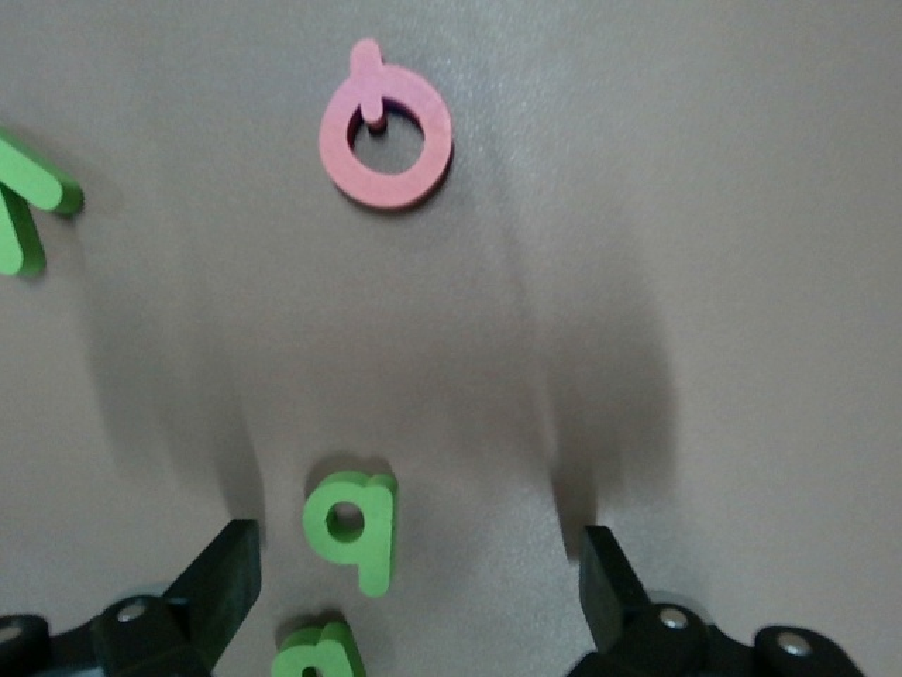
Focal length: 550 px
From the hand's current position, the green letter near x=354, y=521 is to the left.
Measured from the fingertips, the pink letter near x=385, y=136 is 11.8 cm away.
